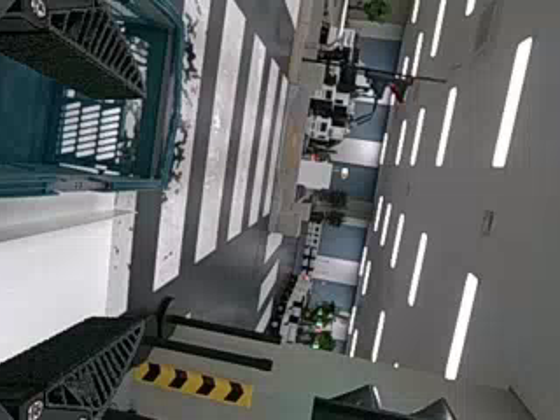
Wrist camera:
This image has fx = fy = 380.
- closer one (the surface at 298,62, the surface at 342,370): The surface at 342,370
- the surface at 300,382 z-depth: 2.63 m
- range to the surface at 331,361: 2.96 m
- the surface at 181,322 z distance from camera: 2.87 m
